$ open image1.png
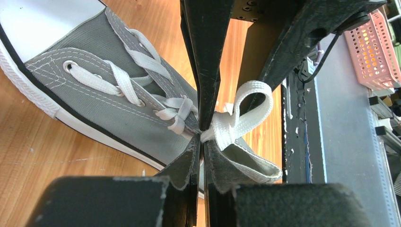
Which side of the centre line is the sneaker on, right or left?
left
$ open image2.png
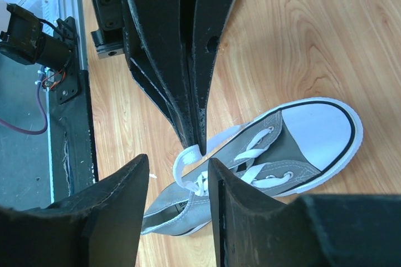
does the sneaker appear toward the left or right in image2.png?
right
